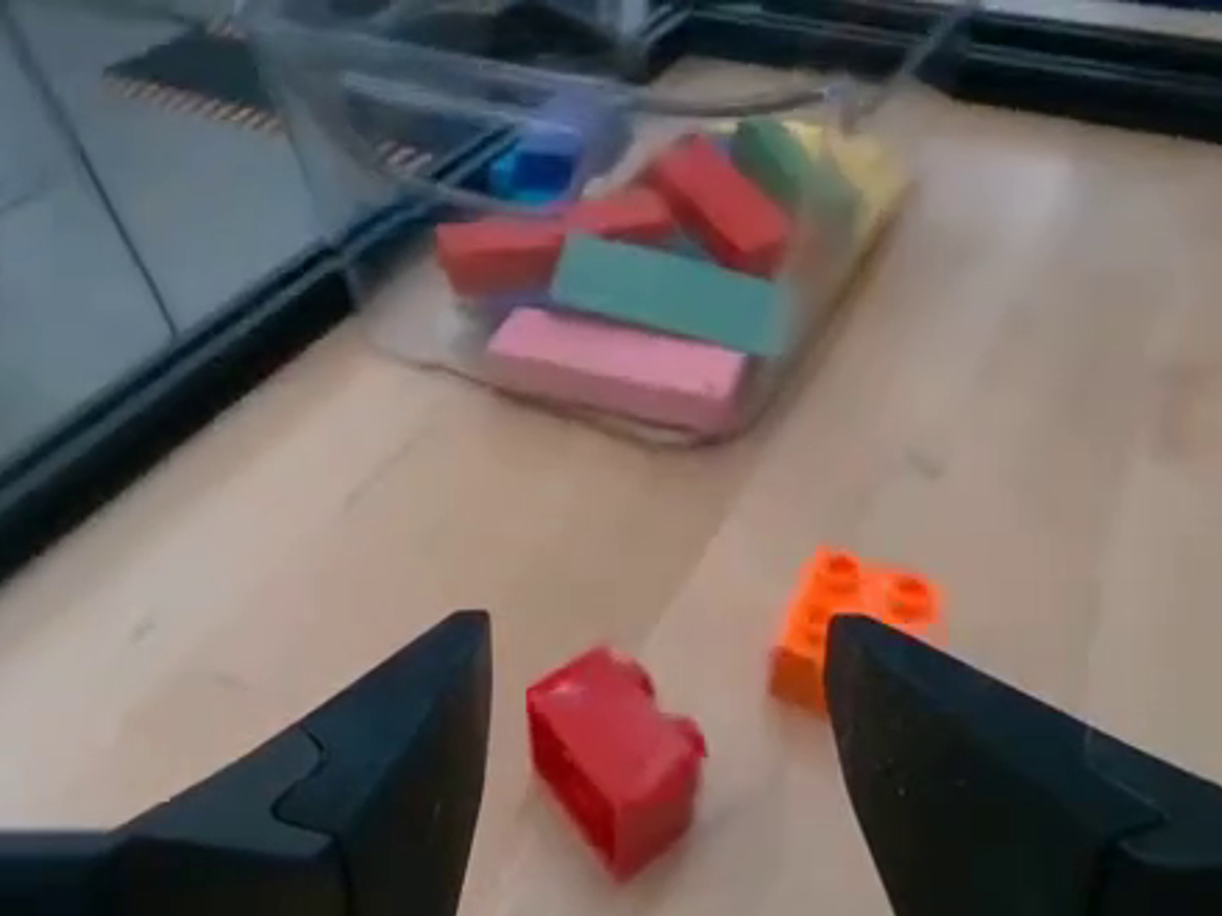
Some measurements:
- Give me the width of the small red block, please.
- 0.042 m.
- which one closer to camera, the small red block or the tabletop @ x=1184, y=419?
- The small red block.
